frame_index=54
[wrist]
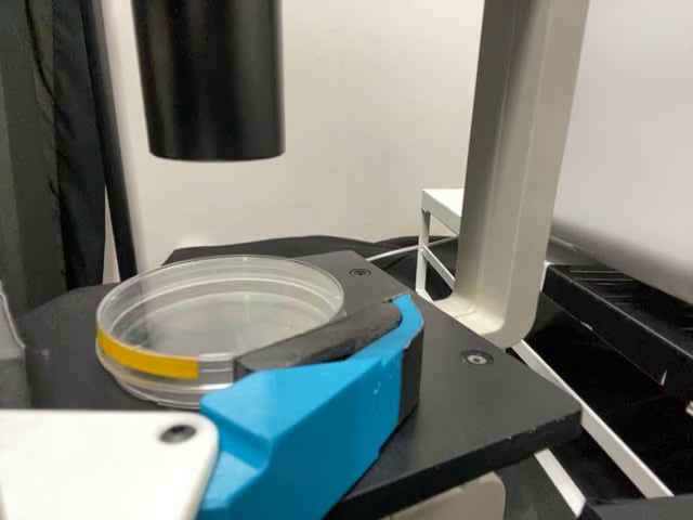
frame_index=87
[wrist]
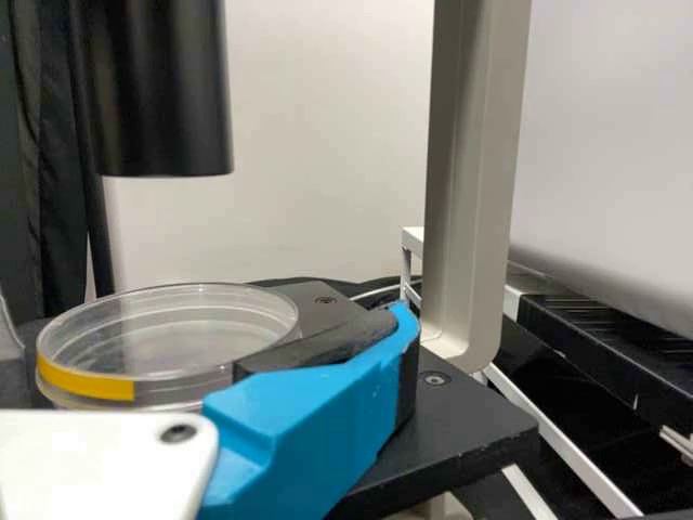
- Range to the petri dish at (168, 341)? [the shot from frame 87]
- ~17.0cm
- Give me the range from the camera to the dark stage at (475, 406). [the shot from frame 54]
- ~16.6cm
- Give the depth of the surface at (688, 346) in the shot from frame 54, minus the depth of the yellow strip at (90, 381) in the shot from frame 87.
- 11.0cm
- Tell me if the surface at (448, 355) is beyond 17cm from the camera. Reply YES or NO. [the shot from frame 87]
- YES
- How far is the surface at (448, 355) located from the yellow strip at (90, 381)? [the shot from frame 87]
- ~15.8cm
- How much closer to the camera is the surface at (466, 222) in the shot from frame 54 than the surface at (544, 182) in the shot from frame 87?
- 7.8cm
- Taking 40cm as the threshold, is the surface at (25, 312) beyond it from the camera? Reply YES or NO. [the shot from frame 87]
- YES
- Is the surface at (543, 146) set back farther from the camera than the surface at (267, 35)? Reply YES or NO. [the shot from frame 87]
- NO
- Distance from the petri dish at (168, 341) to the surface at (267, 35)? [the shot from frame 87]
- ~95.6cm
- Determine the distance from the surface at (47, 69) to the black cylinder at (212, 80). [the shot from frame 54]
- ~97.3cm
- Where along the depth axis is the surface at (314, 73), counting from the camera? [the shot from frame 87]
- ~102.9cm
